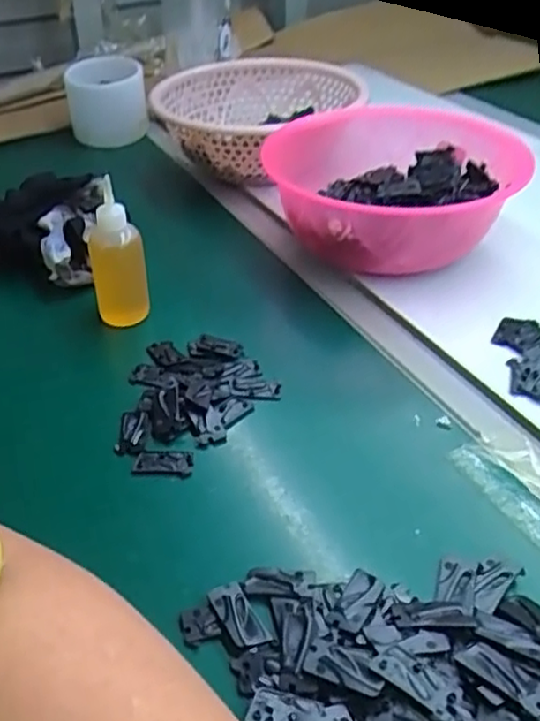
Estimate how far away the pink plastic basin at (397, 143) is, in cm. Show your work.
Endpoints: (262, 167), (535, 167)
Actual span: about 21.2 cm
Span in the image = 535 - 262 = 273 px
Focal length: about 680 px
Distance = focal length * actual span / span in the image = 680 * 21.2 / 273 = 52.8 cm
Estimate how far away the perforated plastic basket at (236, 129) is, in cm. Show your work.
Endpoints: (149, 98), (367, 98)
Actual span: about 21.4 cm
Span in the image = 367 - 149 = 218 px
Distance = focal length * actual span / span in the image = 680 * 21.4 / 218 = 66.8 cm
